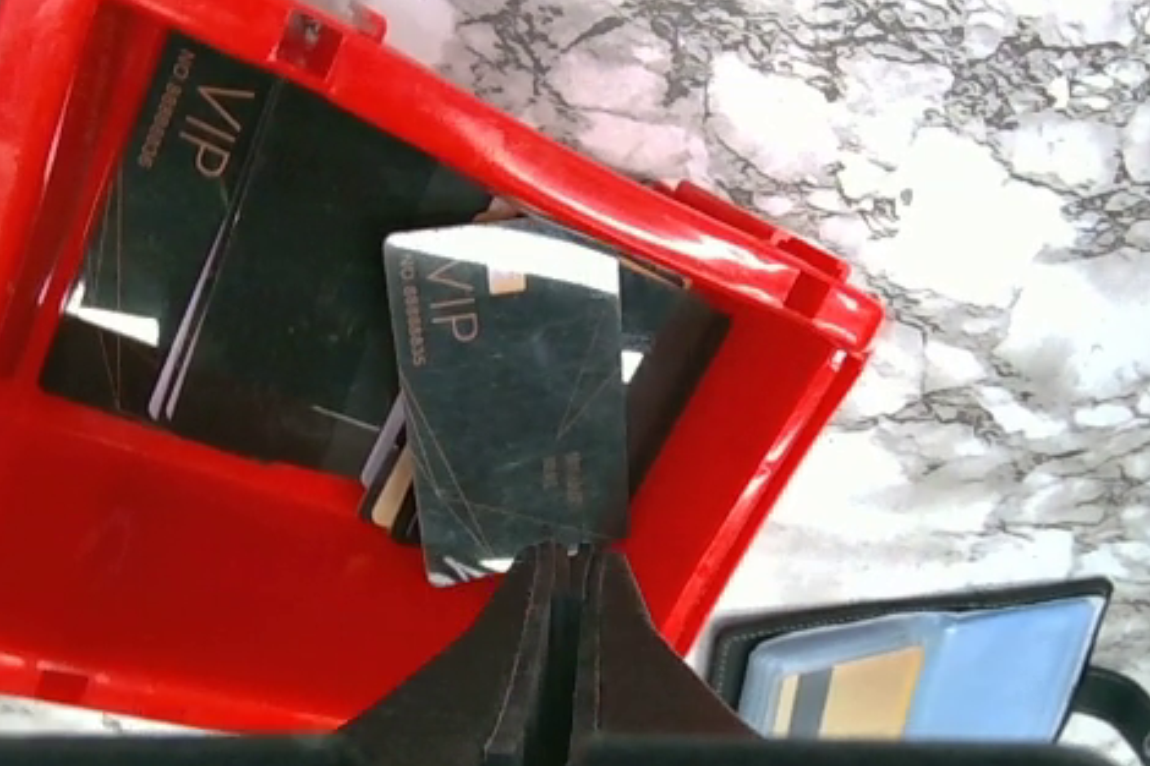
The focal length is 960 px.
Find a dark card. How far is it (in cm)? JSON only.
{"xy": [505, 312], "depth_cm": 22.0}
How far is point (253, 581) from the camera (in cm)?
20.7
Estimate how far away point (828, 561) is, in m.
0.304
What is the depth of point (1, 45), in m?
0.123
